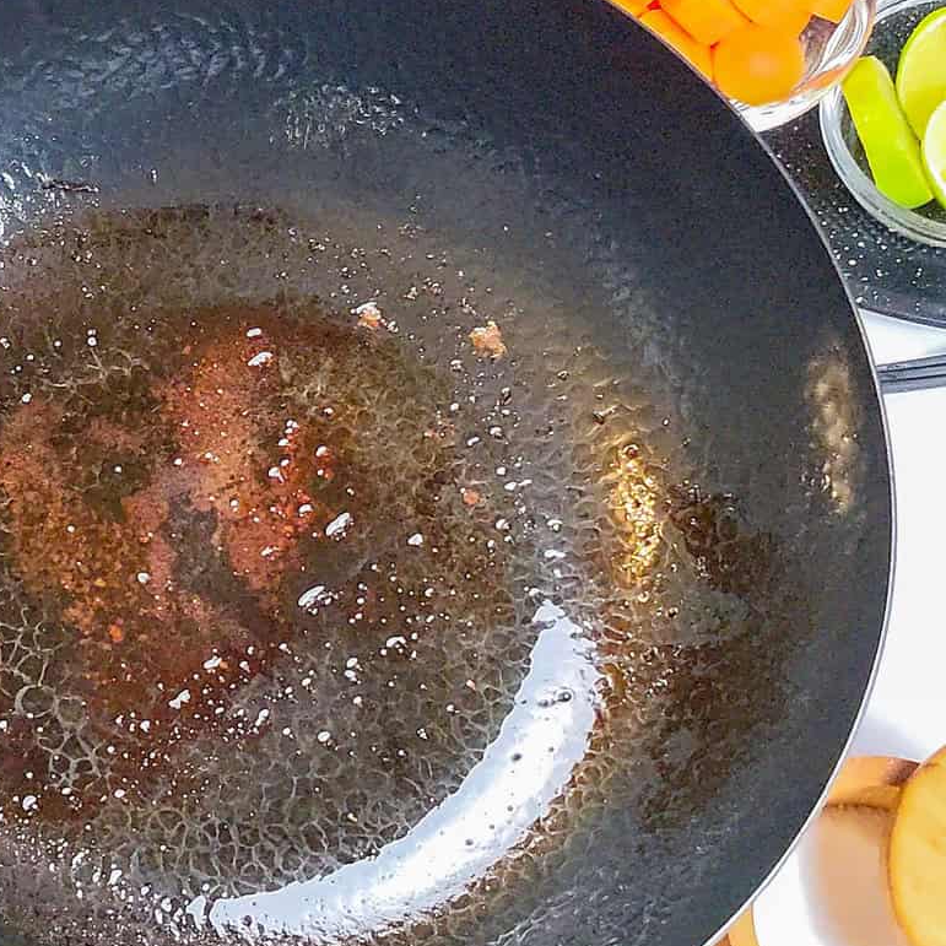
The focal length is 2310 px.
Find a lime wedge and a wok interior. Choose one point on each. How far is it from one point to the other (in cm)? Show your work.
Lime wedge: at (886, 134), depth ≈ 63.0 cm
Wok interior: at (233, 509), depth ≈ 59.7 cm
Offset in the image plane ≈ 20.6 cm
Depth offset = 63.0 - 59.7 = 3.3 cm
Distance = √(offset in the image plane² + depth offset²) = √(20.6² + 3.3²) = 20.9 cm
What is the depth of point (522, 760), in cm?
59.0
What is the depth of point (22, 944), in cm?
56.6
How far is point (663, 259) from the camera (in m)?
0.591
